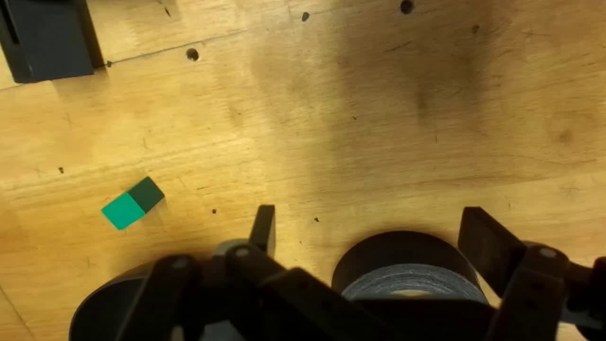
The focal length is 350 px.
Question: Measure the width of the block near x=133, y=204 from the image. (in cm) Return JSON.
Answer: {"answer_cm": 2.3}

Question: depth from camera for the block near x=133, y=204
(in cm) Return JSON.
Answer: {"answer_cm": 28.0}

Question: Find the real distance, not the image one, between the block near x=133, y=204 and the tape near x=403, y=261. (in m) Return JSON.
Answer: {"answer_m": 0.217}

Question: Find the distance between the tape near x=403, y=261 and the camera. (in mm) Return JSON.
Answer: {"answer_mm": 261}

